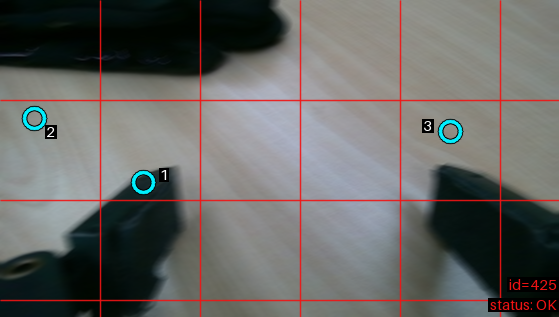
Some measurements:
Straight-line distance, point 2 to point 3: 175 mm.
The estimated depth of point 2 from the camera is 120 mm.
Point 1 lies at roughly 73 mm from the camera.
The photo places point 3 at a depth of 119 mm.
